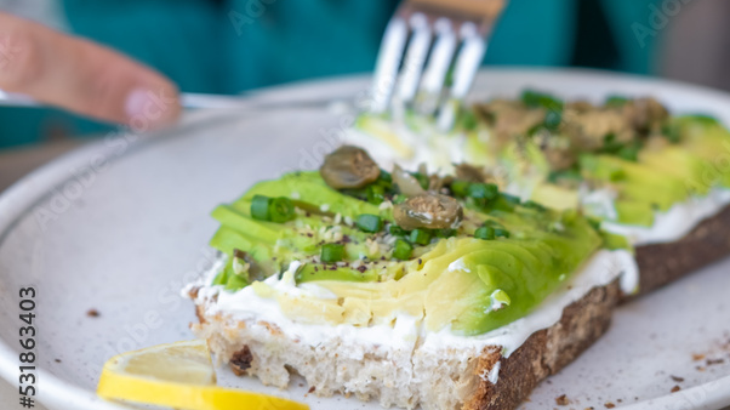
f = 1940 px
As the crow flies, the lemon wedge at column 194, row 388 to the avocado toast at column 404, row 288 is 0.066 m.
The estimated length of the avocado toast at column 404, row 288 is 0.115 m.
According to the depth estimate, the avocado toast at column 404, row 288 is 0.506 m from the camera.
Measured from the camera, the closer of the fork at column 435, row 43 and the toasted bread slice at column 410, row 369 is the toasted bread slice.
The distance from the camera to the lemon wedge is 0.467 m.
